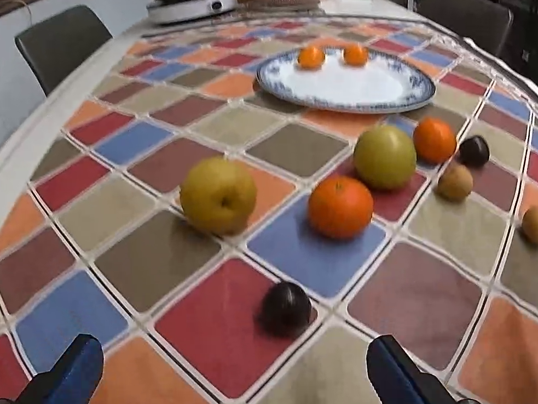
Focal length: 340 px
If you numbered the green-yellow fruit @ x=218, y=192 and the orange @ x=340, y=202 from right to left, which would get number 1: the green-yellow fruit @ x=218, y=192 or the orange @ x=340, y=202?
The orange
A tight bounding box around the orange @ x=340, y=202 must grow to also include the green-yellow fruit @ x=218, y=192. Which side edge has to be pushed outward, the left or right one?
Left
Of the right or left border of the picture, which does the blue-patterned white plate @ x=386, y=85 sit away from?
Left
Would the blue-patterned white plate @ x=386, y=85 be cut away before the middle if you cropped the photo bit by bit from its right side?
Yes
